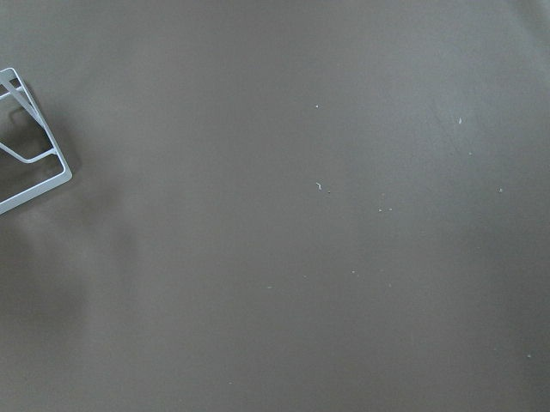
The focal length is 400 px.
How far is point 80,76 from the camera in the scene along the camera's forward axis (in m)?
0.398

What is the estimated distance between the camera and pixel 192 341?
0.323 meters

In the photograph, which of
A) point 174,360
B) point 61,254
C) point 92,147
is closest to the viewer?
point 174,360

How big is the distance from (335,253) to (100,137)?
0.800 ft

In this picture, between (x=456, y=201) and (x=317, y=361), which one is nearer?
(x=317, y=361)

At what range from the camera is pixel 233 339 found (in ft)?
1.067

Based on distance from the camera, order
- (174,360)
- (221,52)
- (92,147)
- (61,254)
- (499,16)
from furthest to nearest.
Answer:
(499,16) > (221,52) > (92,147) > (61,254) > (174,360)

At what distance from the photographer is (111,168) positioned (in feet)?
1.207

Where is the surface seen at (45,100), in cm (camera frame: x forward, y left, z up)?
(38.7, 22.3, 10.5)

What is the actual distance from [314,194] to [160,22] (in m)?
0.251

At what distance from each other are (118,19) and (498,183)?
42.4 centimetres

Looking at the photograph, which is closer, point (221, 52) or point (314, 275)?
point (314, 275)

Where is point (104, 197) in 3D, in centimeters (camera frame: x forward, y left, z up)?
(35.8, 15.3, 0.9)

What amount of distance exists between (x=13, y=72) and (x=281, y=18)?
277mm

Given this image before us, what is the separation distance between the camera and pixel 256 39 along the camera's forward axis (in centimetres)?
42.7

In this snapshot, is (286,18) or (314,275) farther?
(286,18)

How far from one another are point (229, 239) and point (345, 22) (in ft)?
0.905

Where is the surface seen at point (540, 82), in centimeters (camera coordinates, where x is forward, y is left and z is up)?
(43.1, -28.8, 13.6)

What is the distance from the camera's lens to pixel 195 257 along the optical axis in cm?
34.5

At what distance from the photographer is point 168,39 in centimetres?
42.0

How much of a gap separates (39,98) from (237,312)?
0.283 meters

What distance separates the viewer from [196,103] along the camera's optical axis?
39.6 cm

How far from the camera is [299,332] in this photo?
0.330m
